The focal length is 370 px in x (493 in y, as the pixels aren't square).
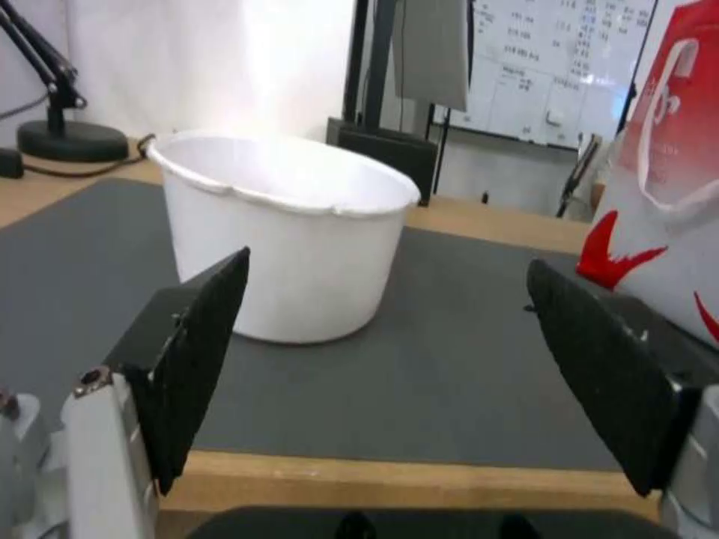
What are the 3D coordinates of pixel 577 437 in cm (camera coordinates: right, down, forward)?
(16.1, 9.4, 26.7)

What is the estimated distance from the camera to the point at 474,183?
3096mm

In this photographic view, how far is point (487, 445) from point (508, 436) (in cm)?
2.0

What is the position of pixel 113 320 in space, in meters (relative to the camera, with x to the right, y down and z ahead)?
(-0.186, 0.029, 0.272)

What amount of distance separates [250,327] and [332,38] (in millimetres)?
604

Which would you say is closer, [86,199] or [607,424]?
[607,424]

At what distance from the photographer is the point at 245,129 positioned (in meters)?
0.771

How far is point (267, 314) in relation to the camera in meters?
0.276

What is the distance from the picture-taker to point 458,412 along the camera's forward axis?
268mm

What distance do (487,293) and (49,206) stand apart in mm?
511

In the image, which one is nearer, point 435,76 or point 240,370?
point 240,370

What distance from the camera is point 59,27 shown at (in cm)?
66.9

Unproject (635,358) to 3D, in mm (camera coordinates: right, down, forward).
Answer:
(63, 15, 82)

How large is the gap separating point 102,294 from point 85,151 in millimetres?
367

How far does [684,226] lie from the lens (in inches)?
16.50

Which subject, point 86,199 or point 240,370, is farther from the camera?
point 86,199

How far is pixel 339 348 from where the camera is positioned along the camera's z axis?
303 millimetres

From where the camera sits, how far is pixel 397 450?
0.760 feet

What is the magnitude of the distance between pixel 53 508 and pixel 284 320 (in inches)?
8.30

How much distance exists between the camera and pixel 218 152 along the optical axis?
38.9cm

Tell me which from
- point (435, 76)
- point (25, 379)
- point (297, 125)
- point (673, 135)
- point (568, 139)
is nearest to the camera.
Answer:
point (25, 379)

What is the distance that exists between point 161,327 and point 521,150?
336.8 cm

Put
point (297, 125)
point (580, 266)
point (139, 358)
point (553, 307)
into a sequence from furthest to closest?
1. point (297, 125)
2. point (580, 266)
3. point (553, 307)
4. point (139, 358)
